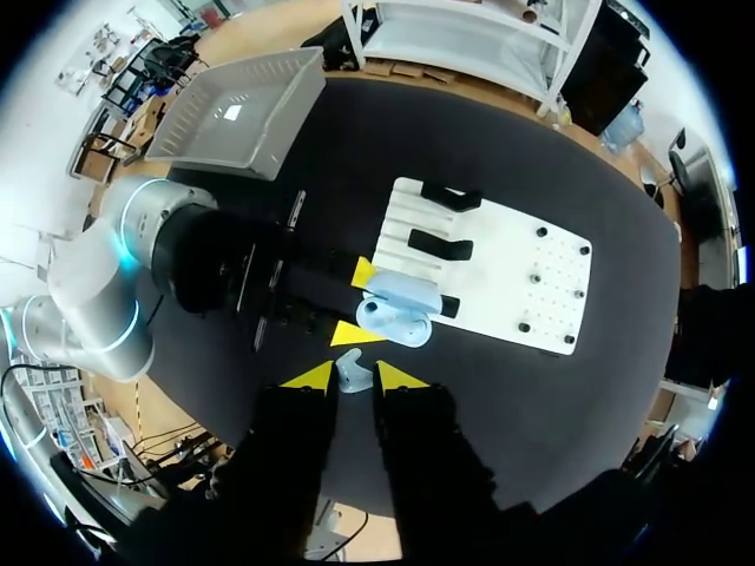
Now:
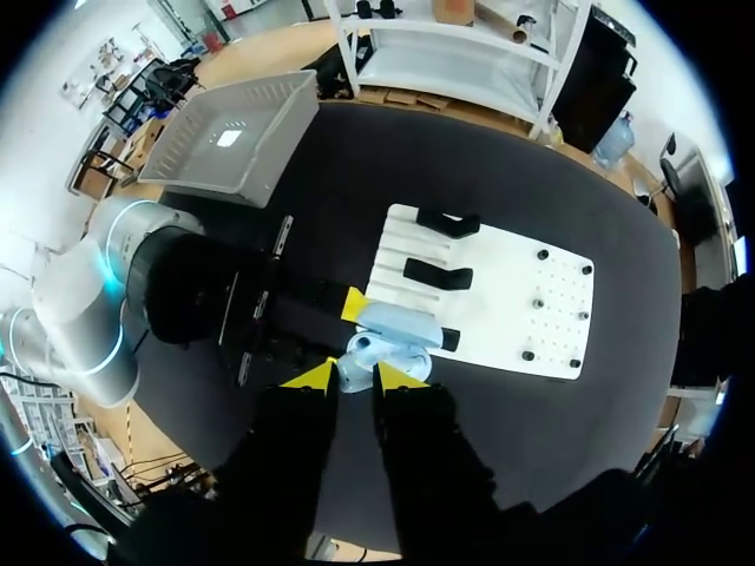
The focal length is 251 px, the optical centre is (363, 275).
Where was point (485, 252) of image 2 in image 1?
[486, 226]
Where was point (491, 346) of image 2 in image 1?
[489, 315]
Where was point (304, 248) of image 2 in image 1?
[314, 218]
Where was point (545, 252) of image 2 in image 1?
[544, 230]
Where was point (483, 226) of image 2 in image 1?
[484, 202]
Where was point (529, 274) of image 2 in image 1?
[527, 249]
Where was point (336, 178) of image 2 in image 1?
[344, 152]
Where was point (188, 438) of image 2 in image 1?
[200, 407]
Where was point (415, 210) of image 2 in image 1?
[420, 184]
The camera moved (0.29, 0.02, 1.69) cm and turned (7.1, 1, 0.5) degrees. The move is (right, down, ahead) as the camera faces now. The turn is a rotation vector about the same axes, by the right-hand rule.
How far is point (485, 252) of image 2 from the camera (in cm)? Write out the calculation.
In image 1: (486, 226)
Lens distortion: too large to triangulate
Estimated depth ≈ 26.1 cm
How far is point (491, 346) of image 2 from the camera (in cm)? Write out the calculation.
In image 1: (489, 315)
Lens distortion: too large to triangulate
Estimated depth ≈ 23.8 cm
